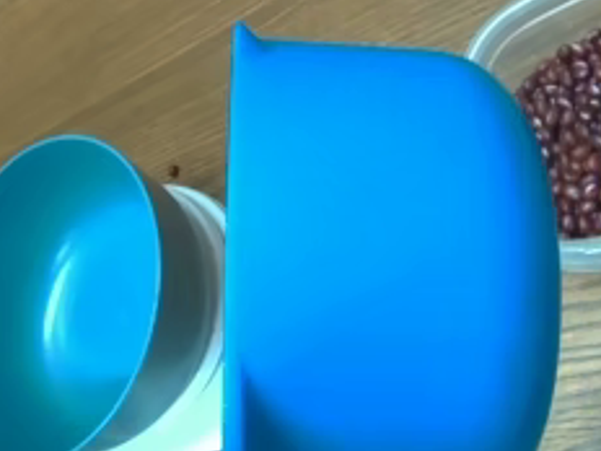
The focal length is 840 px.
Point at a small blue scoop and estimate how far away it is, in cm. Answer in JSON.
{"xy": [392, 219], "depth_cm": 10.0}
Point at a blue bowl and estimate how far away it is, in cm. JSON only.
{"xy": [73, 309], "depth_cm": 48.8}
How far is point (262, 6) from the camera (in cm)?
51.9
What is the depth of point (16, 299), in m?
0.488
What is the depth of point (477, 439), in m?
0.100
